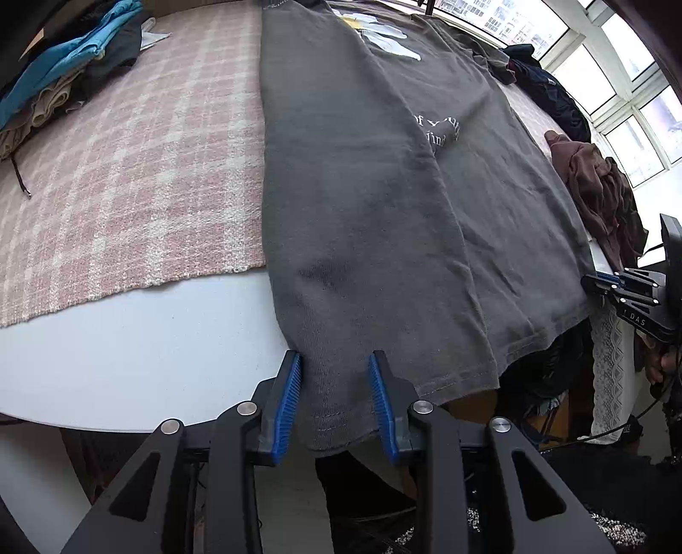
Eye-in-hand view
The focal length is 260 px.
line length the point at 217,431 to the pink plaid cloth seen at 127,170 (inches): 7
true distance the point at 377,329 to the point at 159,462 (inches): 5
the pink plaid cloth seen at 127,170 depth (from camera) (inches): 5
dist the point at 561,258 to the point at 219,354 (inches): 12
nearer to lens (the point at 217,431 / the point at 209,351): point at 217,431
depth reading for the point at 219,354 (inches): 5
